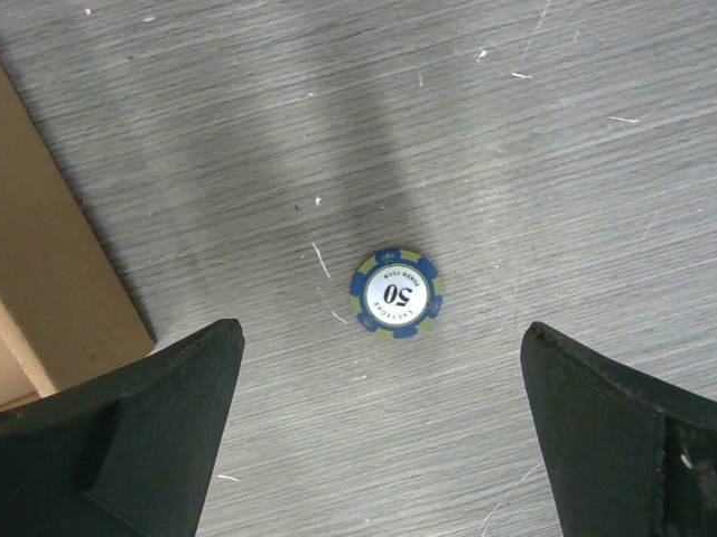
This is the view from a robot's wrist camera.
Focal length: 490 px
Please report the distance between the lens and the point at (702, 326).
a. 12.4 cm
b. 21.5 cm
b
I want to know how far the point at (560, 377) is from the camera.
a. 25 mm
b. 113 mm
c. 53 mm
b
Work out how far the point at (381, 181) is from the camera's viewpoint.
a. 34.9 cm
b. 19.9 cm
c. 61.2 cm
b
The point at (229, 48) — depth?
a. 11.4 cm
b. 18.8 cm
b
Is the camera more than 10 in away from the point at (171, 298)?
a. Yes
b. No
b
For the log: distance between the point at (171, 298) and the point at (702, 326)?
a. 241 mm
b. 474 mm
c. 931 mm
a
